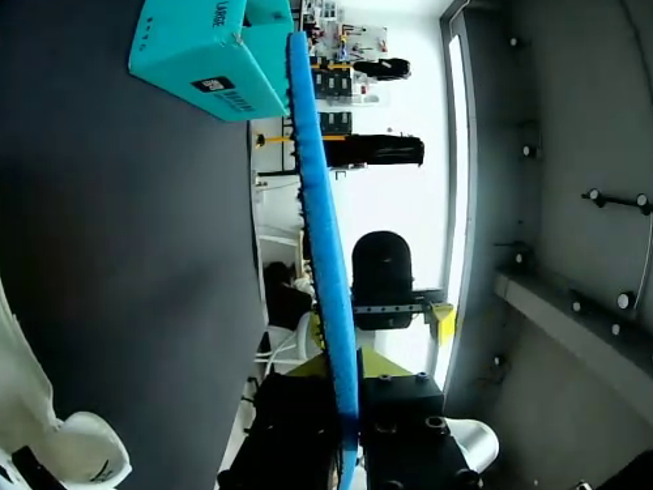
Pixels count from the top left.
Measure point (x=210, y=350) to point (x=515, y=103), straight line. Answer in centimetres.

around 364.9cm

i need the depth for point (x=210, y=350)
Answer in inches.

around 19.8in

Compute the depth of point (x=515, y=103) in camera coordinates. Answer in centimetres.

around 240.6cm

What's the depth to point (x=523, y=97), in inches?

around 90.8in

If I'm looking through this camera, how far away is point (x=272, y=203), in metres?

around 3.116m

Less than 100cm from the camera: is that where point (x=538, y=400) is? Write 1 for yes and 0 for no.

0

